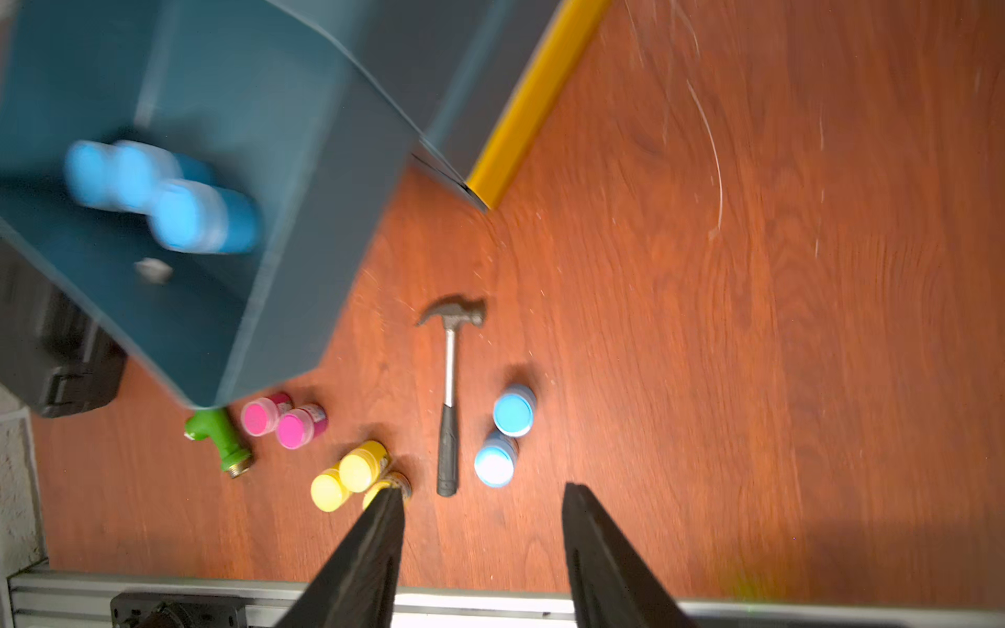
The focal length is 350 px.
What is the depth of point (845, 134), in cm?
25.0
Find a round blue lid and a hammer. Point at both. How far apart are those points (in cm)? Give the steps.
Round blue lid: pixel (493, 463), depth ≈ 29.1 cm
Hammer: pixel (458, 312), depth ≈ 31.2 cm
Difference across the image ≈ 12.0 cm
Depth difference = 31.2 − 29.1 = 2.1 cm
Distance = √(difference across the image² + depth difference²) = √(12.0² + 2.1²) = 12.2 cm
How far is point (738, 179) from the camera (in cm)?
26.8
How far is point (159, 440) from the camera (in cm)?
41.5
